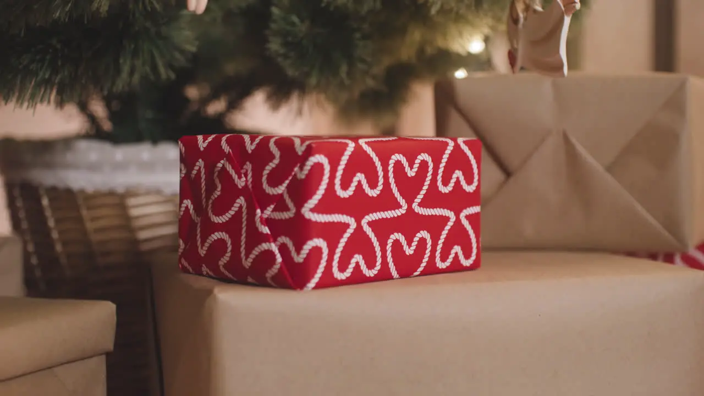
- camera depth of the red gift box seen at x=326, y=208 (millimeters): 761
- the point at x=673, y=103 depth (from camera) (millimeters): 890
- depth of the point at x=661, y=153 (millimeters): 888
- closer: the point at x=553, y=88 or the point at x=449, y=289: point at x=449, y=289
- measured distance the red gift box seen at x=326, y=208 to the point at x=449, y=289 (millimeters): 107
